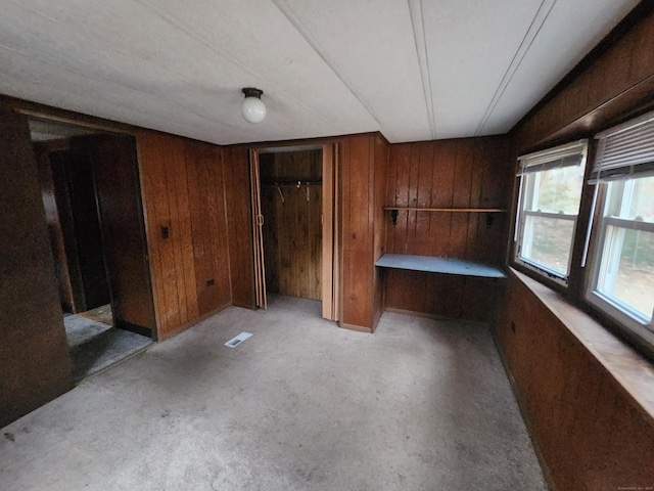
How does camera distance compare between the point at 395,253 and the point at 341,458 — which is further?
the point at 395,253

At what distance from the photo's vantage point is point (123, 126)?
2355 mm

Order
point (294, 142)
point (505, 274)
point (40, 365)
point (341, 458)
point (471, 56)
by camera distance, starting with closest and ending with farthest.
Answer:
point (471, 56), point (341, 458), point (40, 365), point (505, 274), point (294, 142)

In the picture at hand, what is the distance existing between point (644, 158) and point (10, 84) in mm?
3186

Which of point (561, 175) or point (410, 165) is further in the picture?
point (410, 165)

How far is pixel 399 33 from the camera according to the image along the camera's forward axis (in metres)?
1.04

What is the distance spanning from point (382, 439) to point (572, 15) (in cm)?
222

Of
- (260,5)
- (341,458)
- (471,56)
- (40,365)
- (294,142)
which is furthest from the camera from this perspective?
(294,142)

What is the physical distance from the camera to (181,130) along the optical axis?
2602 millimetres

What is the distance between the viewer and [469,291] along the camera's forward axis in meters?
3.13

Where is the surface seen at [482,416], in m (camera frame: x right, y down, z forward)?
(1.06, 1.16, 1.81)

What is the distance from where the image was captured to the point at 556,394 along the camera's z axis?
1.40 m

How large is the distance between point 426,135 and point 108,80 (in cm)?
262

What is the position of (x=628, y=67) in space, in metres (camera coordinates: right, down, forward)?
(1.15, -0.68, 1.01)

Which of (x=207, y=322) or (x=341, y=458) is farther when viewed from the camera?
(x=207, y=322)

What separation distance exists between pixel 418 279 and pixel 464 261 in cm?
57

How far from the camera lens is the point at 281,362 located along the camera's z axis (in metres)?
2.44

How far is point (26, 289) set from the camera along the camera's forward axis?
184cm

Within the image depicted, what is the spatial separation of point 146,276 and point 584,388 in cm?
337

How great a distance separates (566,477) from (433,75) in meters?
2.04

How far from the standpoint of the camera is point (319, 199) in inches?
146

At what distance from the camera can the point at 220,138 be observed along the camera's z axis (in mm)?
2973

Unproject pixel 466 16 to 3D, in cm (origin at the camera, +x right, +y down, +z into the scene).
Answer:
(50, -82, 95)
